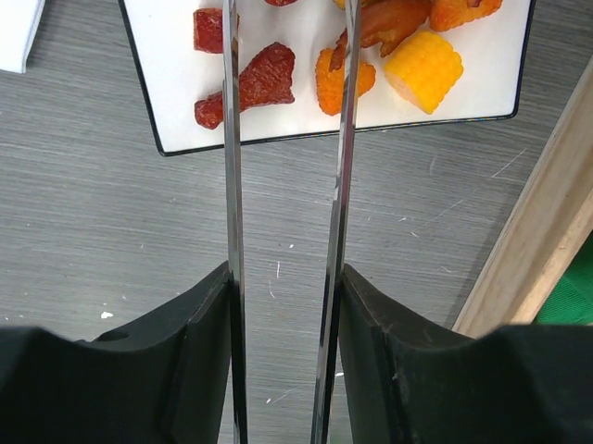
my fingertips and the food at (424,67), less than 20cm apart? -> yep
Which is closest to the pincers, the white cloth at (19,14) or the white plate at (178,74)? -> white plate
